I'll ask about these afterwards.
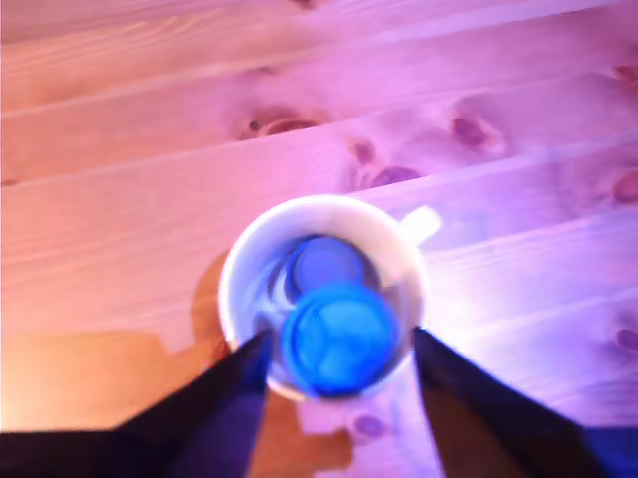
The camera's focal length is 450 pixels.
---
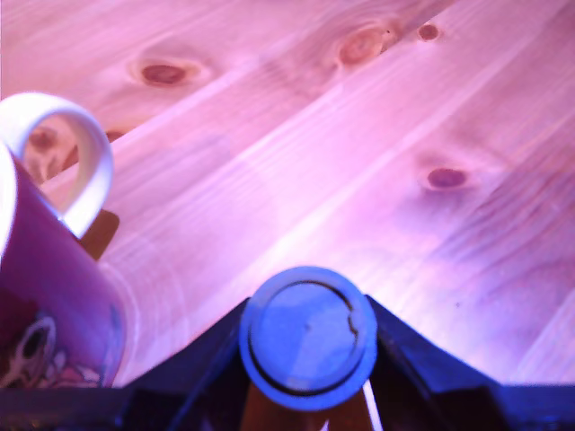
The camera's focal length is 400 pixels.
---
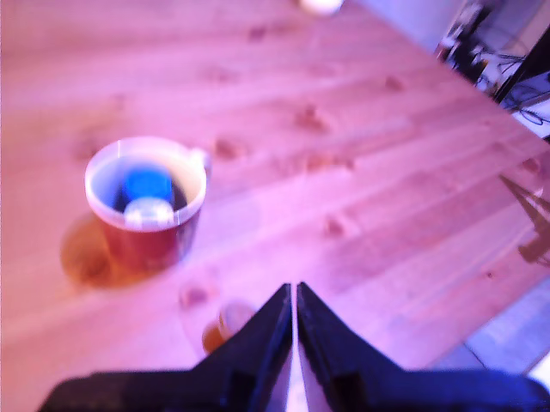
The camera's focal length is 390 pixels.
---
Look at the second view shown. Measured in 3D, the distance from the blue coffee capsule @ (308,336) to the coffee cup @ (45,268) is 0.062 m.
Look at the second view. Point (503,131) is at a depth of 0.196 m.
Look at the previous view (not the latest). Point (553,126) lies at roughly 0.197 m from the camera.
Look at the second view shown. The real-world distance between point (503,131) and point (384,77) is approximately 0.065 m.
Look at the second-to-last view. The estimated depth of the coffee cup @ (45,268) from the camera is 0.091 m.
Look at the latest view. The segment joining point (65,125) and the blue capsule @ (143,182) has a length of 0.181 m.
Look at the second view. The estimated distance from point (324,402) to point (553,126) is 0.183 m.
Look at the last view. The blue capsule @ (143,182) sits 0.306 m from the camera.
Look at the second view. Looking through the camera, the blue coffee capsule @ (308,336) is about 0.096 m away.
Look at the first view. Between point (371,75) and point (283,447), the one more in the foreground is point (283,447).
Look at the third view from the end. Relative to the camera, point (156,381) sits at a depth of 0.246 m.
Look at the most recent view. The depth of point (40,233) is 0.333 m.
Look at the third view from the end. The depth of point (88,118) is 0.279 m.
